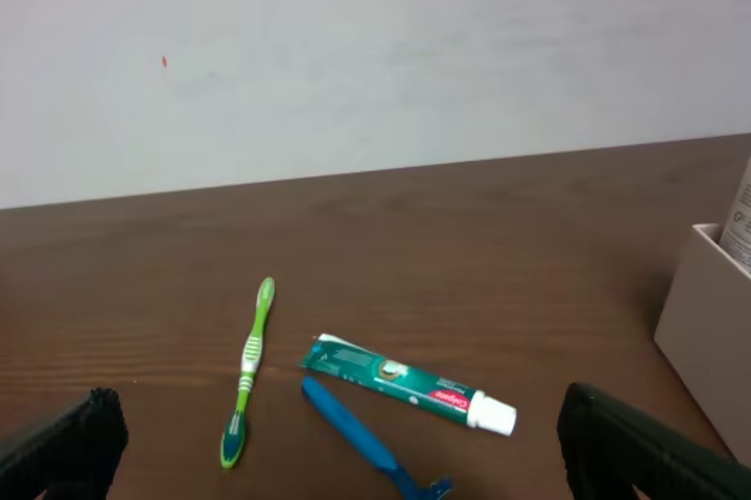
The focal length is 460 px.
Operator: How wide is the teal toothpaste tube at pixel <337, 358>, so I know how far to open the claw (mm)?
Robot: 22 mm
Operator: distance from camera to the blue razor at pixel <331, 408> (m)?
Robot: 0.279 m
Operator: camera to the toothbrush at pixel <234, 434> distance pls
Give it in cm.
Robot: 27.5 cm
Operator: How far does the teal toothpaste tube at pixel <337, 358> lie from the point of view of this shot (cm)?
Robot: 31.6 cm
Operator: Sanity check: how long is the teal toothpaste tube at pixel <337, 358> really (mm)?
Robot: 139 mm
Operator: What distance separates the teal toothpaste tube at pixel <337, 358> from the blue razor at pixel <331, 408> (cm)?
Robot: 4.4 cm
